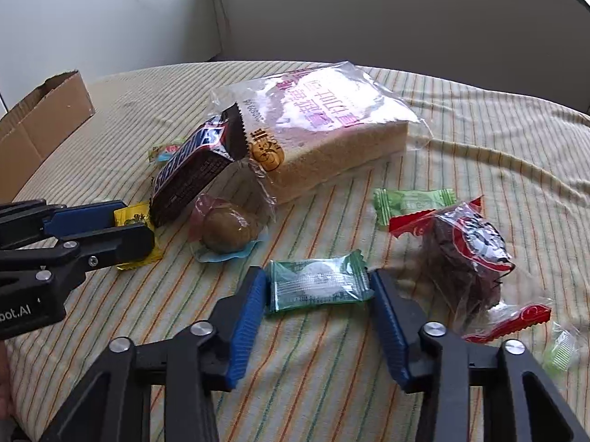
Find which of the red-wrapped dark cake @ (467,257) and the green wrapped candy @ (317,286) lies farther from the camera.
The green wrapped candy.
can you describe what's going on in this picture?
a bunch of wrapped snacks and sweets are spread over a striped cloth. a black gripper with blue pads has a small green packet between its jaws, and another gripper reaches in from the left. part of a cardboard box shows at the left edge too.
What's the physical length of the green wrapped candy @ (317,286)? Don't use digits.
Forty-two millimetres.
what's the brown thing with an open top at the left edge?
a cardboard box
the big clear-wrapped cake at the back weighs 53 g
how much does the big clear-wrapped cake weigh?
it weighs 53 g.
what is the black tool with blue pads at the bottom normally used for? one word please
gripping
